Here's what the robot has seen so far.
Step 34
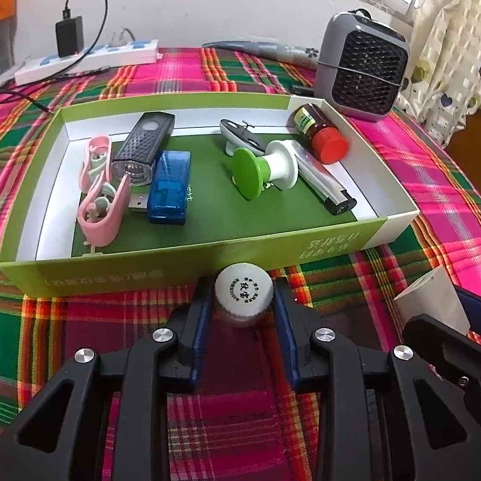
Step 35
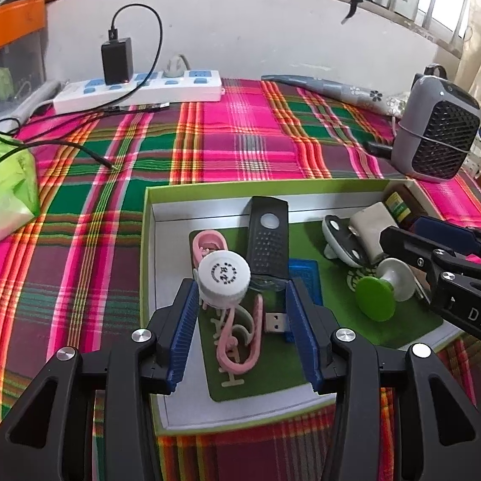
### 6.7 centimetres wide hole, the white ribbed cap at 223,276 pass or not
Yes

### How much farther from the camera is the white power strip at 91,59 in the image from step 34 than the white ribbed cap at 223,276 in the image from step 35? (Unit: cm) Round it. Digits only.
17

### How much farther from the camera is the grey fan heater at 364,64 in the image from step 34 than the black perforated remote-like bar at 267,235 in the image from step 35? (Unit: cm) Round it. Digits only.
7

